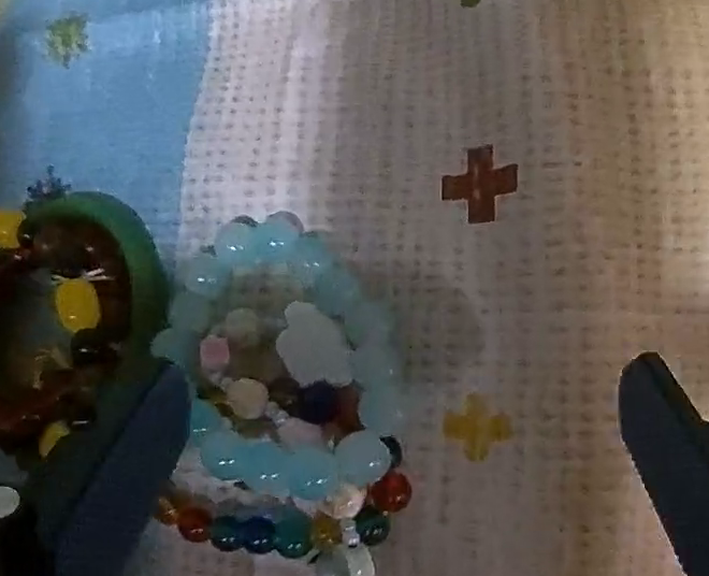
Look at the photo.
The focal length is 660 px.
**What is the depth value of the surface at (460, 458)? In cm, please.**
Its depth is about 14.7 centimeters.

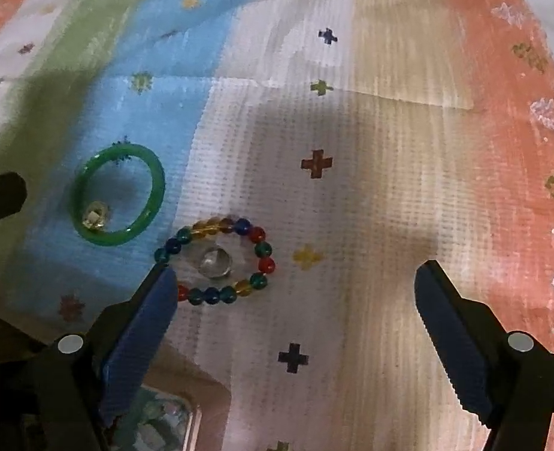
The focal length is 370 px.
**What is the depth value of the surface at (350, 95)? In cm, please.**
Its depth is about 24.0 centimeters.

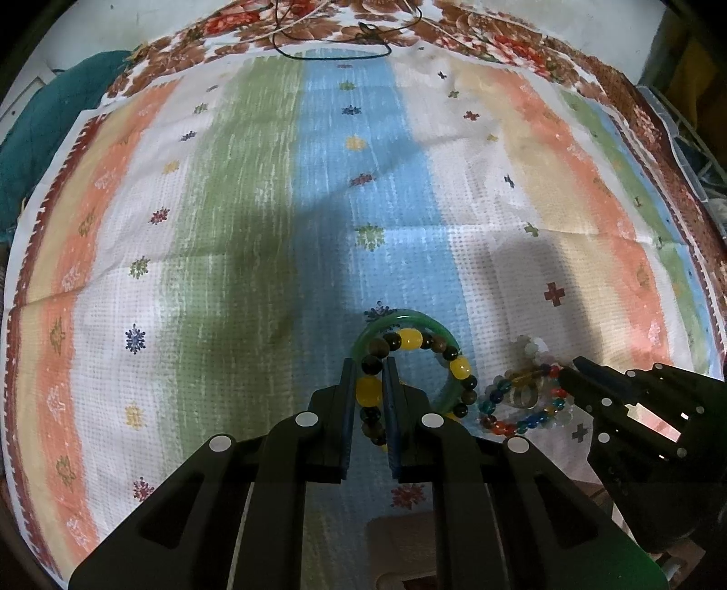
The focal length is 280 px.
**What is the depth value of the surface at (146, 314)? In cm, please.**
Its depth is about 16.1 centimeters.

